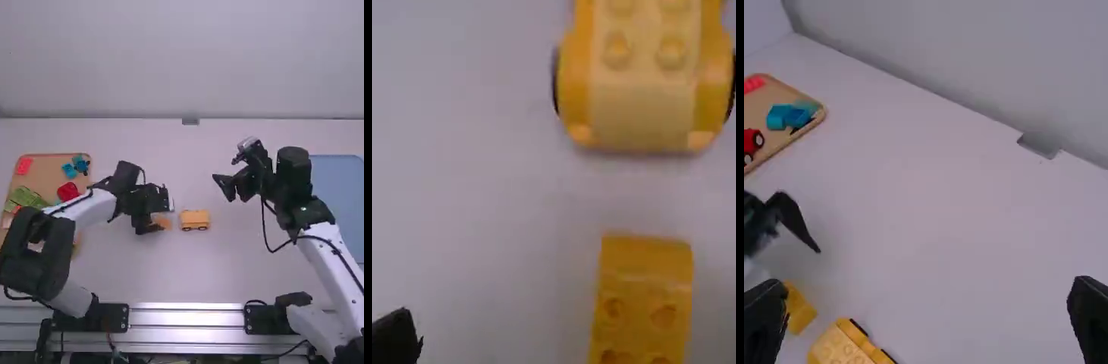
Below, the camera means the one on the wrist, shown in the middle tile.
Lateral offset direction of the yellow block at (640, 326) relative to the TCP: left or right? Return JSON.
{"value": "right"}
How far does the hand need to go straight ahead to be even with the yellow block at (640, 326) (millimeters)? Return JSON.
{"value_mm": 17}
